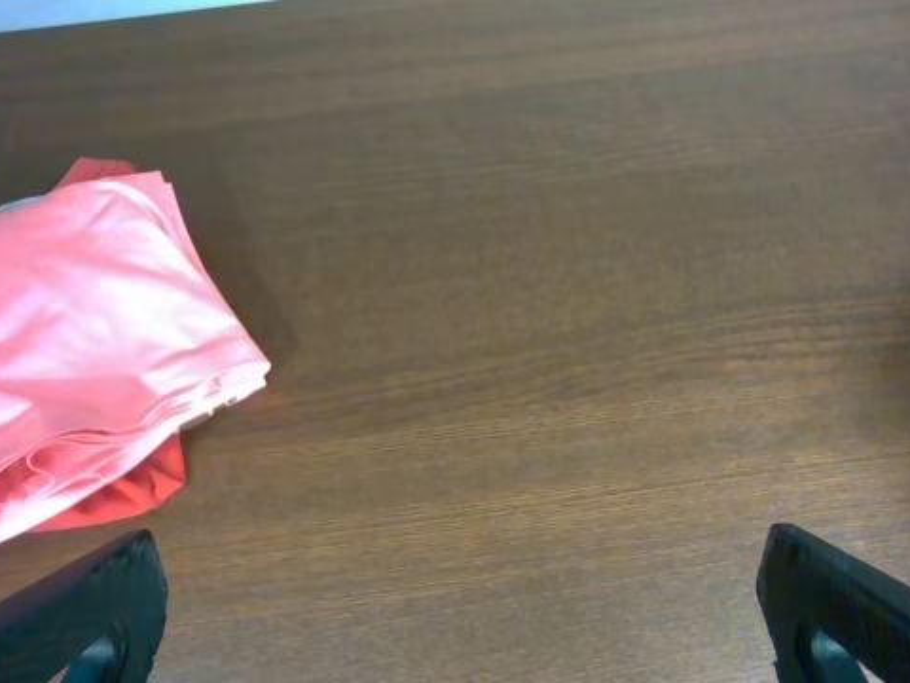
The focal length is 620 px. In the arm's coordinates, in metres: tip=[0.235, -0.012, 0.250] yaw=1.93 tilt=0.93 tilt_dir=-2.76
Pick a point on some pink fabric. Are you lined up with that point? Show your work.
Pink fabric: pixel (54, 340)
Spot straight below the gripper: (476, 627)
Gap right in the picture ≈ -0.225 m
Gap up in the picture ≈ 0.134 m
Picture right, in the arm's axes = (cos(yaw), sin(yaw)) = (cos(1.93), sin(1.93)) = (-0.352, 0.936)
Picture up, in the arm's axes = (-sin(yaw), cos(yaw)) = (-0.936, -0.352)
Move = gap right · picture right + gap up · picture up = -0.225 · (-0.352, 0.936) + 0.134 · (-0.936, -0.352) = (-0.046, -0.258) m
Target = tip + move = (0.235, -0.012) + (-0.046, -0.258) = (0.189, -0.270) m
Length of the move = √((-0.046)² + (-0.258)²) = 0.262 m
Lined up (within 0.02 m)? 0.262 ≥ 0.02, so no
